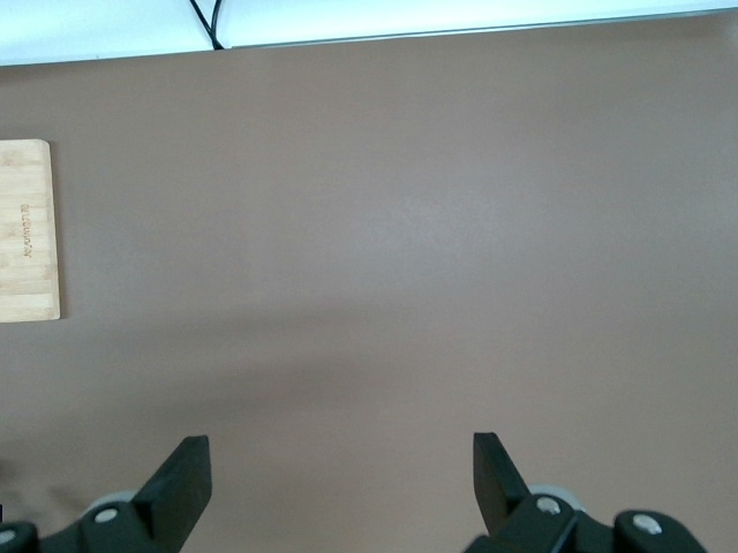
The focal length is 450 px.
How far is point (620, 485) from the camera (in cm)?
61.9
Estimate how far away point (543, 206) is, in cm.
60.7
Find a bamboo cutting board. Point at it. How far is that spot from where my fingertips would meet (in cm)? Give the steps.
Where the fingertips would meet: pixel (342, 440), depth ≈ 16.4 cm
Bamboo cutting board: pixel (29, 273), depth ≈ 59.0 cm
Ahead = object depth - fingertip depth = 59.0 - 16.4 = 42.6 cm
Right of the fingertips ≈ -44.7 cm
Down from the fingertips ≈ -6.6 cm
Distance = sqrt(ahead^2 + right^2 + down^2) = sqrt(42.6^2 + (-44.7)^2 + (-6.6)^2) = 62.1 cm
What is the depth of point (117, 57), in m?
0.596
